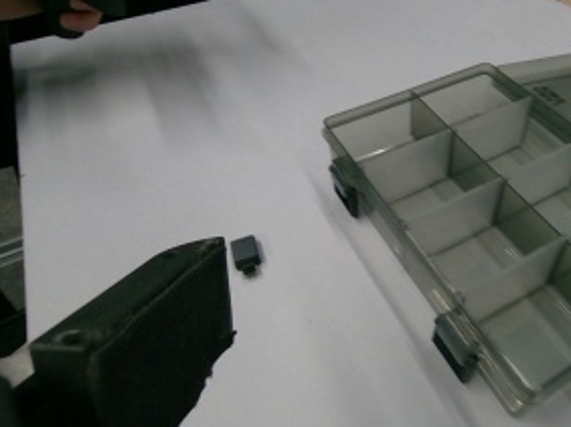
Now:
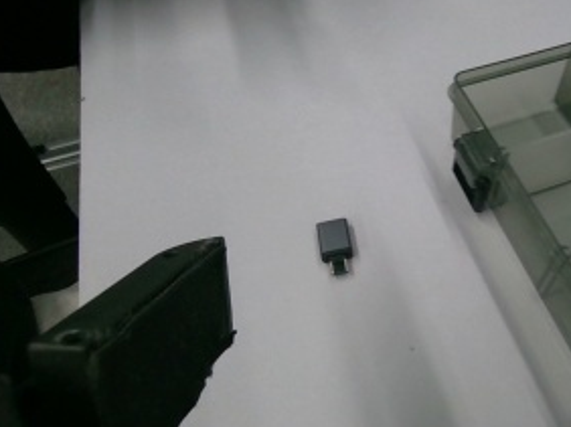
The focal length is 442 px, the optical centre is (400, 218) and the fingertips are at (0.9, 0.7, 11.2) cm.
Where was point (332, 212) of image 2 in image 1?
[243, 233]
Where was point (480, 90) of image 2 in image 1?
[345, 130]
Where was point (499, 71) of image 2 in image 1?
[356, 115]
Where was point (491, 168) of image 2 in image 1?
[354, 180]
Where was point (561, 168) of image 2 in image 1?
[416, 178]
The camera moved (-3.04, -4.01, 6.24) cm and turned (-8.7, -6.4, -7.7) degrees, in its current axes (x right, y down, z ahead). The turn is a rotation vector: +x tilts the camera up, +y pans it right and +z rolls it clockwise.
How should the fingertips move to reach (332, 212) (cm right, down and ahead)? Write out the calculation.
In image 1: (243, 233)
Lens distortion: small
With the camera's turn undone = (243, 233) rotated by (8.7, 6.4, 7.7) degrees = (299, 149)
Disparity in y = 149 - 212 = -63 px
Pixels from centre = 149 - 218 = -69 px
Depth = (focal length × move down - pixels from centre × move ahead) / disparity = (442 × (-4.01) - (-69) × 6.24) / (-63) = (-1772.42 - (-430.56)) / (-63) = -1341.86 / (-63) = 21.3 cm
Right of the camera = (x - centre x) × depth / focal length = (332 - 400) × 21.3 / 442 = -3.3 cm
Down from the camera = (y - centre y) × depth / focal length = (212 - 218) × 21.3 / 442 = -0.3 cm
Offset = (right, down, depth) - fingertips = (-3.3, -0.3, 21.3) - (0.9, 0.7, 11.2) = (-4.2, -1.0, 10.1) cm
Between the fingers? no
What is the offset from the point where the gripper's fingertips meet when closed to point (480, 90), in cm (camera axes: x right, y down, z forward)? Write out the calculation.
In image 1: (345, 130)
Lens distortion: small
With the camera's turn undone = (345, 130) rotated by (8.7, 6.4, 7.7) degrees = (411, 55)
Disparity in x = 411 - 480 = -69 px
Pixels from centre = 411 - 400 = 11 px
Depth = (focal length × move right - pixels from centre × move ahead) / disparity = (442 × (-3.04) - 11 × 6.24) / (-69) = (-1343.68 - 68.64) / (-69) = -1412.32 / (-69) = 20.5 cm
Right of the camera = (x - centre x) × depth / focal length = (480 - 400) × 20.5 / 442 = 3.7 cm
Down from the camera = (y - centre y) × depth / focal length = (90 - 218) × 20.5 / 442 = -5.9 cm
Offset = (right, down, depth) - fingertips = (3.7, -5.9, 20.5) - (0.9, 0.7, 11.2) = (2.8, -6.6, 9.3) cm
Between the fingers? no
